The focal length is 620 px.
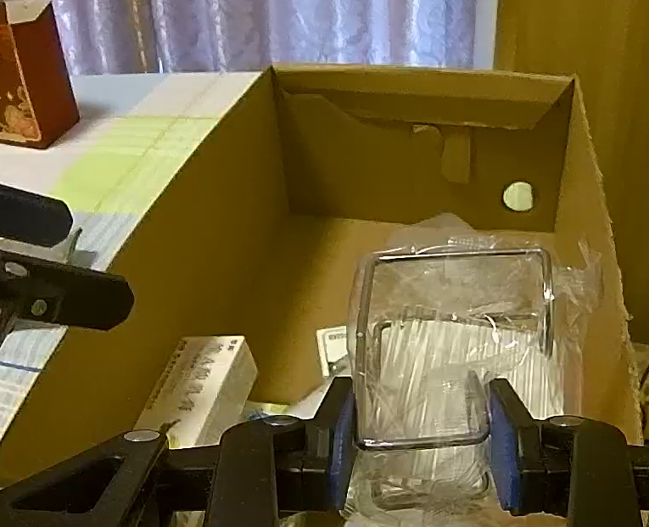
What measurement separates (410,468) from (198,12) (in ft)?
5.044

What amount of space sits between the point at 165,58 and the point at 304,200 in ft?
4.070

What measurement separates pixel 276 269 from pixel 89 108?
0.372 metres

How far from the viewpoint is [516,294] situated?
145 millimetres

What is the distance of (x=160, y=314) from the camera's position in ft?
0.985

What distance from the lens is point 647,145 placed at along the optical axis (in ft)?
2.169

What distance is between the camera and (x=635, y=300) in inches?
32.14

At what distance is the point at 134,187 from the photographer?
1.774 ft

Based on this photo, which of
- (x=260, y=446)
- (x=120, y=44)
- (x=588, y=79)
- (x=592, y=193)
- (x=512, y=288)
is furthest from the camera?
(x=120, y=44)

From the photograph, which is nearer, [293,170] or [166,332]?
[166,332]

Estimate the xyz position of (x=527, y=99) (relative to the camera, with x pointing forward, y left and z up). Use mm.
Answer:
(378, -126, 103)

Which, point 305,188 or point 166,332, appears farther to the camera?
point 305,188

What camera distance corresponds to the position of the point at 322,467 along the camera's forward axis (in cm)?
9.2

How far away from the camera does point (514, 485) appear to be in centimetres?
9.1

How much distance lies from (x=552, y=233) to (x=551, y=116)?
0.096m

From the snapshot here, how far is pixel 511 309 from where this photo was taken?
14.2cm

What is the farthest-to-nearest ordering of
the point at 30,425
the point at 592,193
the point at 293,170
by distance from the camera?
1. the point at 293,170
2. the point at 592,193
3. the point at 30,425

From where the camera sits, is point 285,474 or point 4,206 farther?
point 4,206

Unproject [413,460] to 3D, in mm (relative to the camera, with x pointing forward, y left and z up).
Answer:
(124, -17, -40)

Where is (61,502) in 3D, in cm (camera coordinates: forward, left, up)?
(7.6, 3.6, -3.2)

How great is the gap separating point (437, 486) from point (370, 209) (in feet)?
1.150

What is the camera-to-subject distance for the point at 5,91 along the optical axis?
22.66 inches

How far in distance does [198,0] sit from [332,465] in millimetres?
1547
